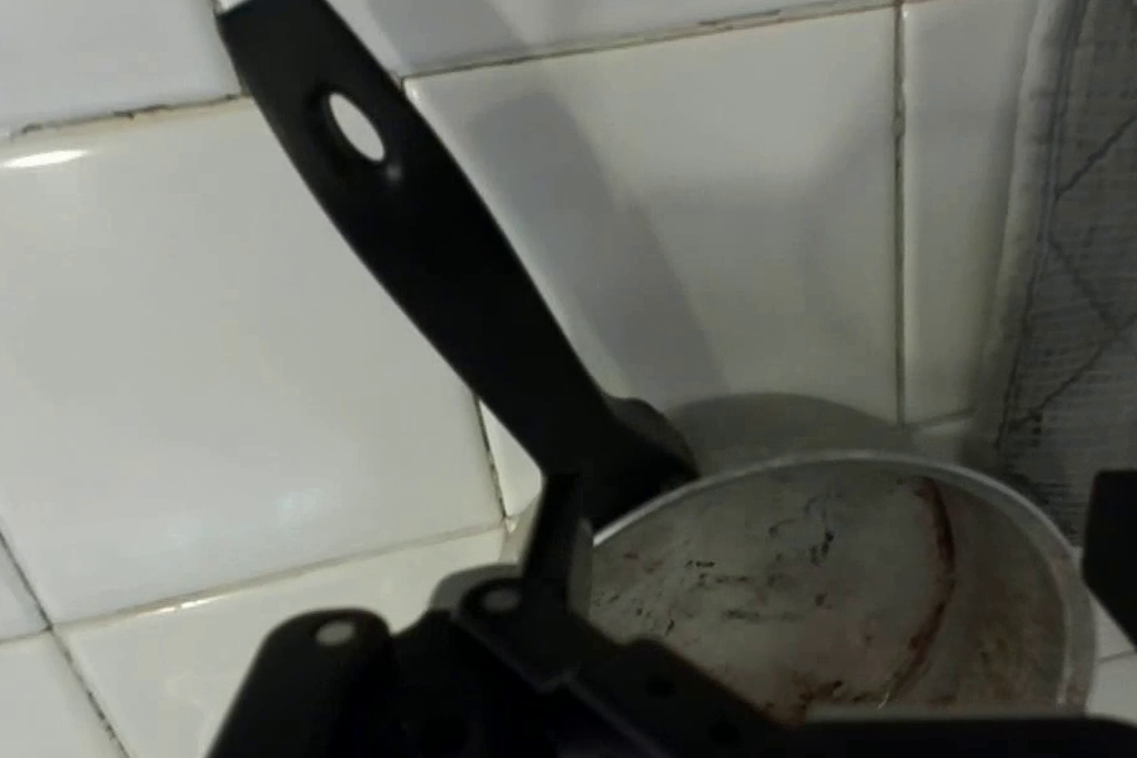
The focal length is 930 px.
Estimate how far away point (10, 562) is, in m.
0.216
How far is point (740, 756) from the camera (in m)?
0.082
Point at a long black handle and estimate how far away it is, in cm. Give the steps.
Pixel: (402, 204)
Edges: (242, 2), (643, 500)
Span in pixels = √((643 − 242)² + (500 − 2)²) = 639 px
Physical span ≈ 11.1 cm
Distance from the camera = focal length × physical span / span in pixels = 930 × 11.1 / 639 = 16.2 cm
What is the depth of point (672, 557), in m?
0.251
